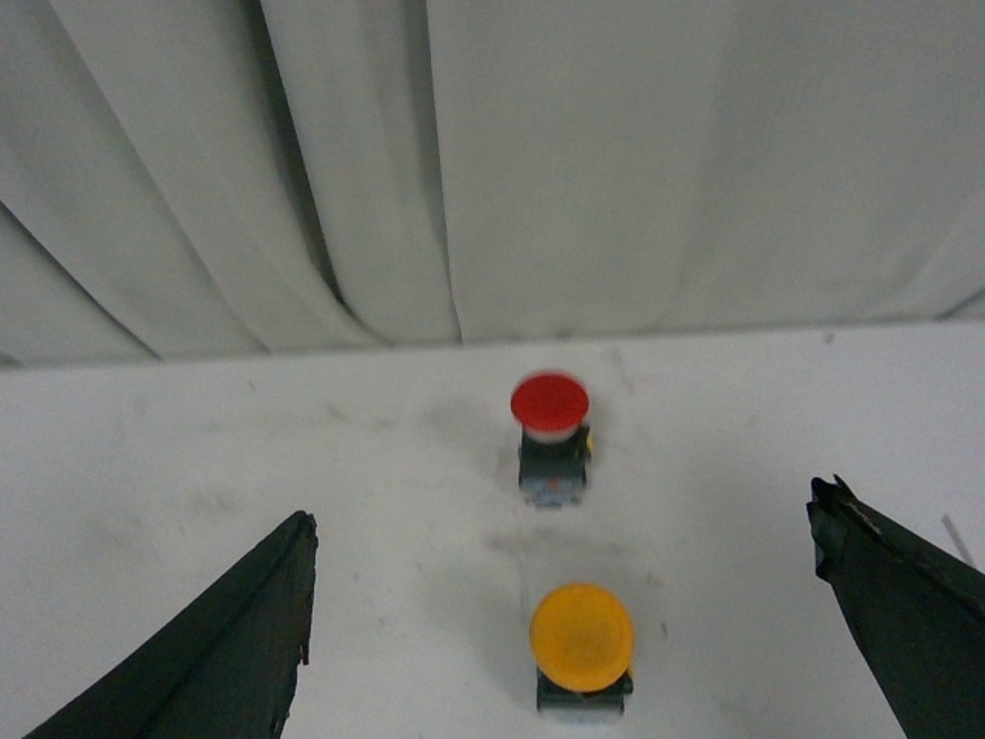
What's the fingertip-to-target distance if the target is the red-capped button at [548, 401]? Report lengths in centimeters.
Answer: 19.7
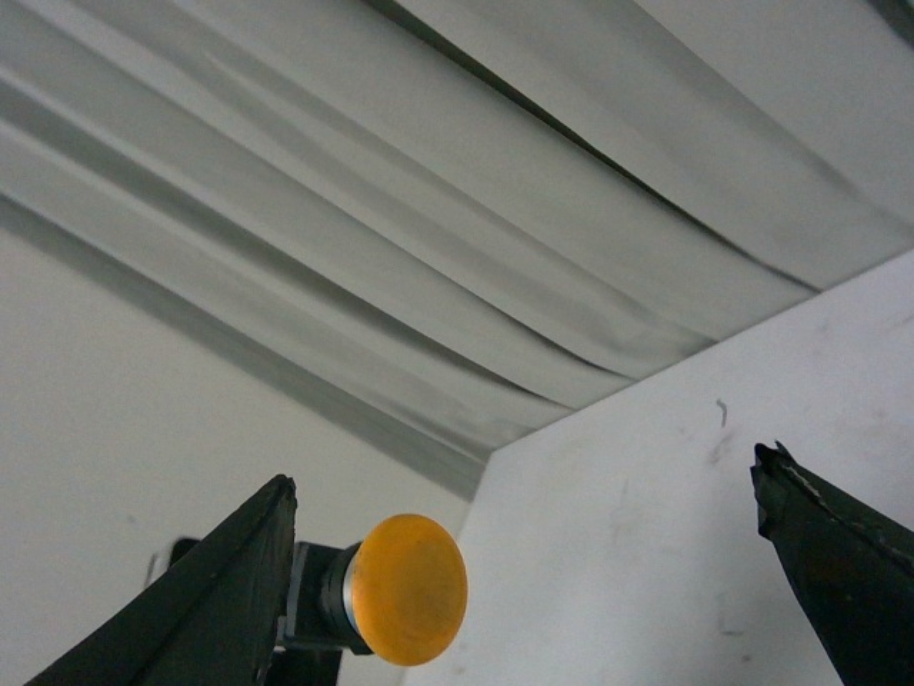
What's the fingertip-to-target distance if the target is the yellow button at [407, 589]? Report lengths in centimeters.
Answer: 7.2
